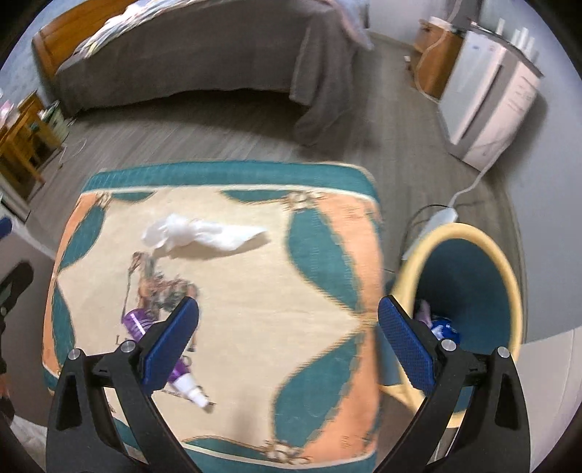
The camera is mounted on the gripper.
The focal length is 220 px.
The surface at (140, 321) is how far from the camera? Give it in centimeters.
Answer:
18.8 cm
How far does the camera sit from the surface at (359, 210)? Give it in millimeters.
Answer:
273 mm
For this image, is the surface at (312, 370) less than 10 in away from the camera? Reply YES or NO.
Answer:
YES
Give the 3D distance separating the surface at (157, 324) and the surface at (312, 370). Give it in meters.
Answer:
0.163 m
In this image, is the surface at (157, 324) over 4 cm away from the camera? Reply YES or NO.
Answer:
YES
